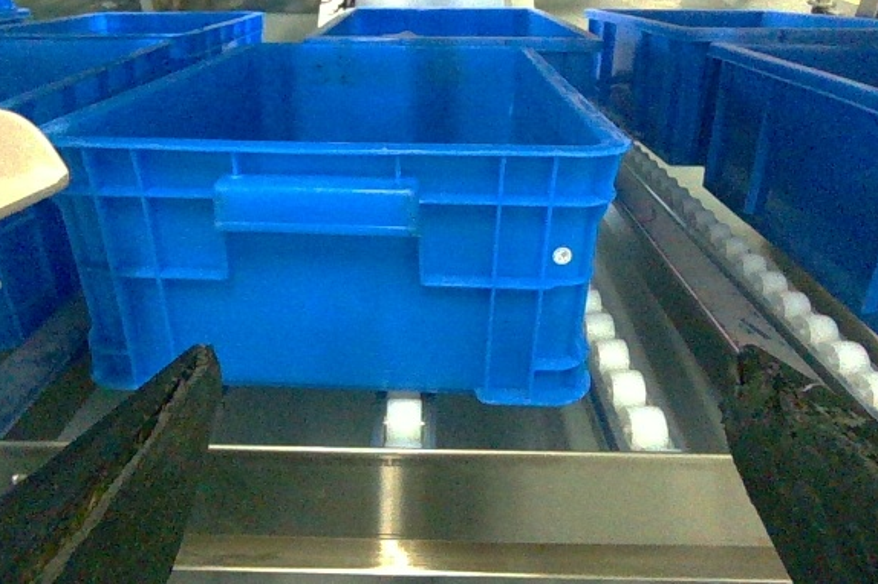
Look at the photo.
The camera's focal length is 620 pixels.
the crate seen at (x=364, y=216) lateral displacement	Left by 35 mm
the crate seen at (x=364, y=216) depth estimate	308 mm
